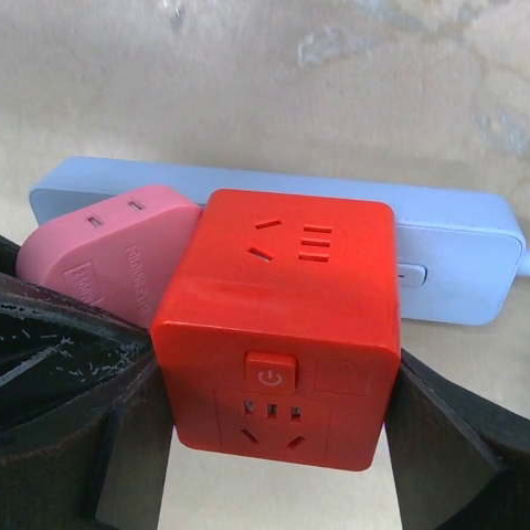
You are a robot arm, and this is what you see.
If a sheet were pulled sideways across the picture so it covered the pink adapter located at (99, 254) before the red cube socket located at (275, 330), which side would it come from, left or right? left
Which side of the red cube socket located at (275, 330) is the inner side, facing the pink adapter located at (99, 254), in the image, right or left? left
